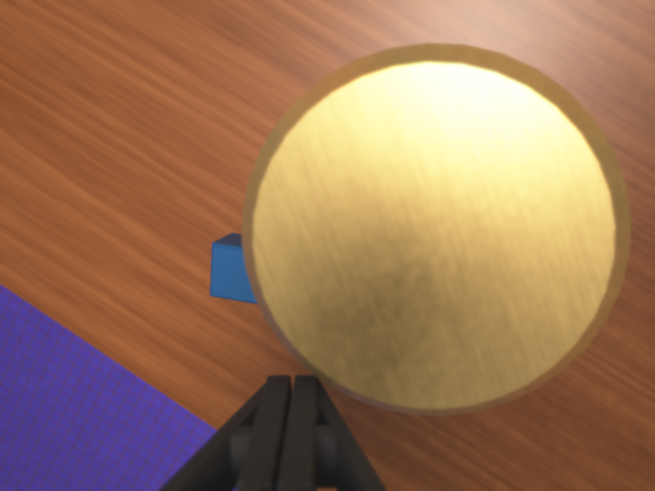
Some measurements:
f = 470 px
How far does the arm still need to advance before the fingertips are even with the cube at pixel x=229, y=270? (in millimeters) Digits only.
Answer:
84
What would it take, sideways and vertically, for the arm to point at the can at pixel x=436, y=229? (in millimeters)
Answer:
right: 28 / up: 44
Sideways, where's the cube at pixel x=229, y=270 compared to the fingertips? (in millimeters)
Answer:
left: 33
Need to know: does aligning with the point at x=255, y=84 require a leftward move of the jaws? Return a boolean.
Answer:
True
